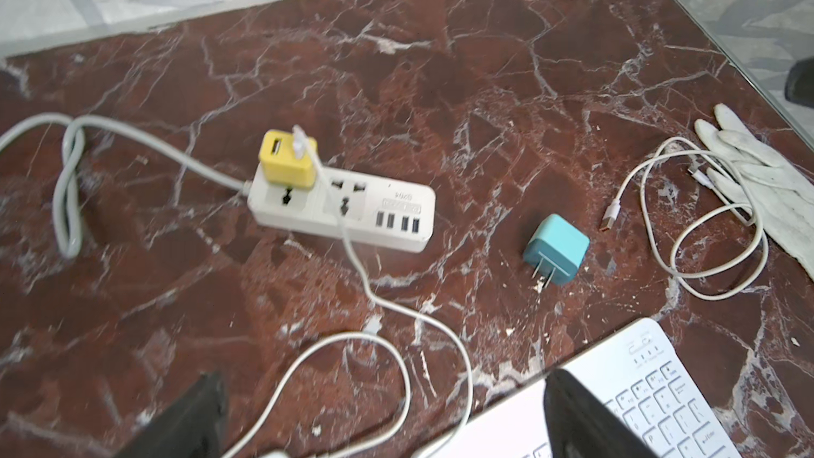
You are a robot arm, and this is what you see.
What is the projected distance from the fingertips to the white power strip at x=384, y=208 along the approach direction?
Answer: 20.8cm
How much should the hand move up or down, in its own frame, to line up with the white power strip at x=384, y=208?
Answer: down by 7.2cm
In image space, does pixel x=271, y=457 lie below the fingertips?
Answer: yes
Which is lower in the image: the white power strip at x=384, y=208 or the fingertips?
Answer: the fingertips
